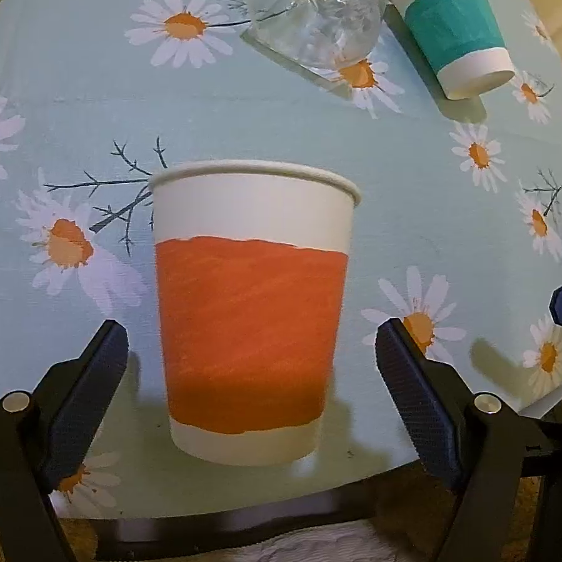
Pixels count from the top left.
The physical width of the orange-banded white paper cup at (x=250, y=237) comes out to 2 inches.
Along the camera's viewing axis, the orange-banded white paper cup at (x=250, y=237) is 4 inches out.
